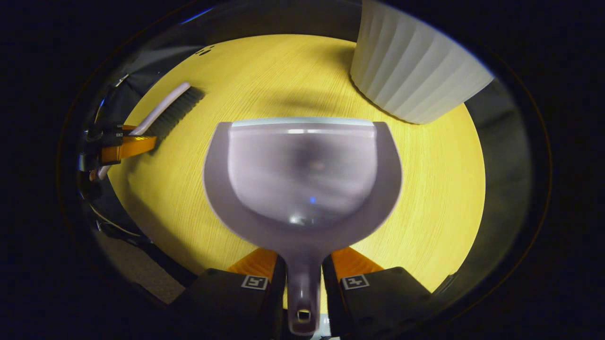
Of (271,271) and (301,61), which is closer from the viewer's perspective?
(271,271)

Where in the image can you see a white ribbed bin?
(416, 71)

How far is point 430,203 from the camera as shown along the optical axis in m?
0.164

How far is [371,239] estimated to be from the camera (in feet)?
0.529

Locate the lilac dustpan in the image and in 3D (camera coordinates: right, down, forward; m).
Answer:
(302, 174), at (-0.001, 0.001, 0.168)

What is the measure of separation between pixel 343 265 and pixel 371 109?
238 mm

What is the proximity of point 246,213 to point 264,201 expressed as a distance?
0.083ft

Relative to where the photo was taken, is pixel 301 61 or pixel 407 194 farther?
pixel 301 61

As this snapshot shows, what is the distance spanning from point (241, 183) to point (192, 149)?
4.62 inches

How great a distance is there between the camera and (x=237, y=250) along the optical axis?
0.154 metres

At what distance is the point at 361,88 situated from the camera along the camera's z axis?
197 millimetres

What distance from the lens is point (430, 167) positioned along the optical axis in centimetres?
17.8

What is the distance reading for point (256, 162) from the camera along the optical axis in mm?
170

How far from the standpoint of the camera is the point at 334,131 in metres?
0.171

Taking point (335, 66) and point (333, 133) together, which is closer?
point (333, 133)

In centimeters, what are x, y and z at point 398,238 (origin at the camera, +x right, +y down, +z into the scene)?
(12.8, 9.9, 15.7)

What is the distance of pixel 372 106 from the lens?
0.206 metres

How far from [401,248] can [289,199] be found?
17.6 centimetres

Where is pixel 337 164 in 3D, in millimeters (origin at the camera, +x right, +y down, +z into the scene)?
(39, -12, 169)
